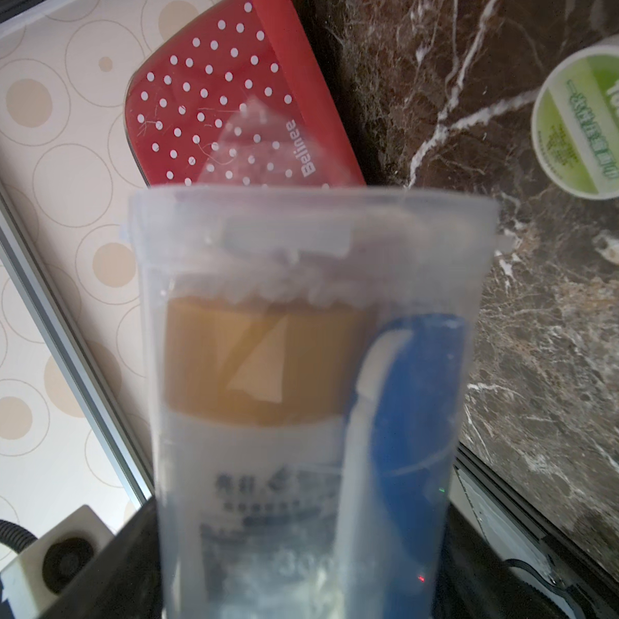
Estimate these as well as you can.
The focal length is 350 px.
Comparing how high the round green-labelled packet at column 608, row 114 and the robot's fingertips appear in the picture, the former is higher.
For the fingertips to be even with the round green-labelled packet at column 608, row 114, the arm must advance 6.0cm.
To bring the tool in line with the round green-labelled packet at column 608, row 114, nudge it right.
